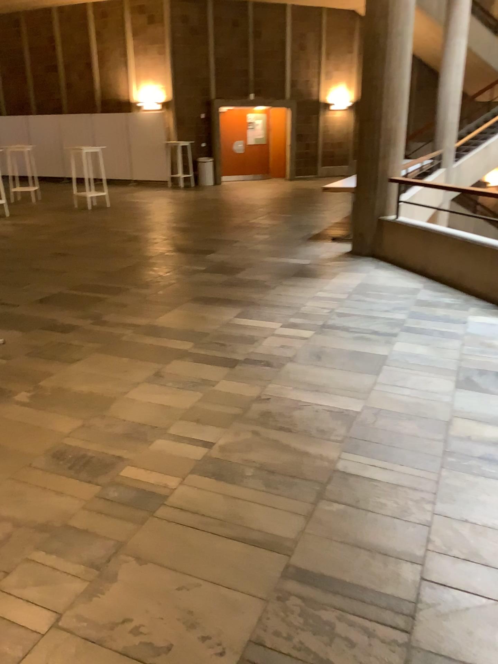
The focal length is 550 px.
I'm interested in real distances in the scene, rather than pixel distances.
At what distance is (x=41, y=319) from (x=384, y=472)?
130 inches

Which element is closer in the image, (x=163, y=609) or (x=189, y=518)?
(x=163, y=609)

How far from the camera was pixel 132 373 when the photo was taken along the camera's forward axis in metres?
3.56

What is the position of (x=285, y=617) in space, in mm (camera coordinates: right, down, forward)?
(113, 920, 1762)

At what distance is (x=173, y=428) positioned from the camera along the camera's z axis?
2.90m

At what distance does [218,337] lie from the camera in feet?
13.5

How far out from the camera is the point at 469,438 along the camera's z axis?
2783 mm

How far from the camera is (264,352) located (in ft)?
12.6

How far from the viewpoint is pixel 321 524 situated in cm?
219

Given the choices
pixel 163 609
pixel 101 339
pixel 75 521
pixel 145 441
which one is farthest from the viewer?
pixel 101 339

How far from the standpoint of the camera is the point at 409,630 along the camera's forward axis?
1.72m

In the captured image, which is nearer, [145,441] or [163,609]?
[163,609]

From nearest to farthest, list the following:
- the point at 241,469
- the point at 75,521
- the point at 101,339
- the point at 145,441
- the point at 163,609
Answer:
1. the point at 163,609
2. the point at 75,521
3. the point at 241,469
4. the point at 145,441
5. the point at 101,339

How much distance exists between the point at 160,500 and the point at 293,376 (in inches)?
54.2

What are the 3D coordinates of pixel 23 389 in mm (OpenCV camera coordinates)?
(-1396, 363, 3387)

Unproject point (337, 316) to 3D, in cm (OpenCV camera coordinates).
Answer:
(72, -11, 453)

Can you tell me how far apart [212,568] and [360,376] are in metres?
1.80

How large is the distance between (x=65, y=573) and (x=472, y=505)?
163 centimetres

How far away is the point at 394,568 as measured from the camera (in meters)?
1.96

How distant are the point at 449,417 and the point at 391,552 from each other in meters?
1.14

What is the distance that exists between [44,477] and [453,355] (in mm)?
2701

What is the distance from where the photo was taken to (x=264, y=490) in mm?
2395
